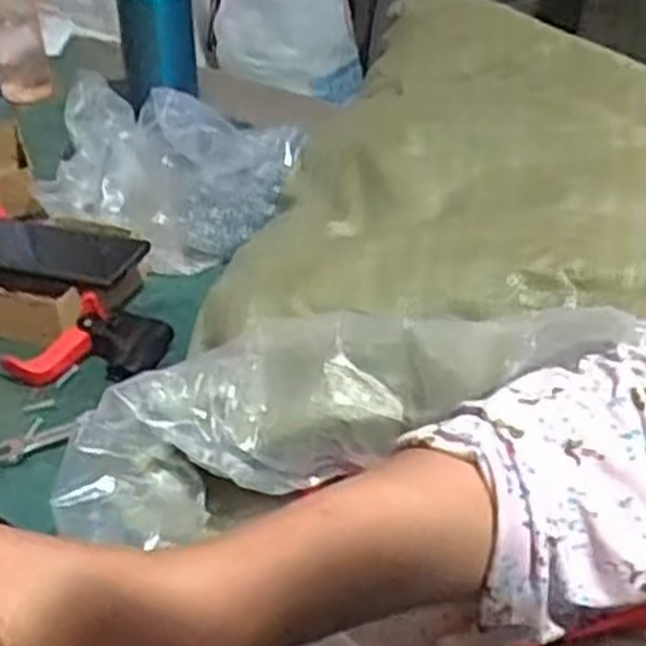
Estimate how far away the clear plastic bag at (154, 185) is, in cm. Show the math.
Endpoints: (64, 115), (283, 189)
Physical size ≈ 19.3 cm
Apparent size = √((283 - 64)² + (189 - 115)²) = 231 px
Focal length ≈ 920 px
Distance from the camera = focal length × physical size / apparent size = 920 × 19.3 / 231 = 76.9 cm
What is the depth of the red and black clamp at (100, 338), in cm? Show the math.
Endpoints: (0, 360), (169, 348)
Physical size ≈ 12.4 cm
Apparent size = √((169 - 0)² + (360 - 348)²) = 169 px
Distance from the camera = focal length × physical size / apparent size = 920 × 12.4 / 169 = 67.5 cm
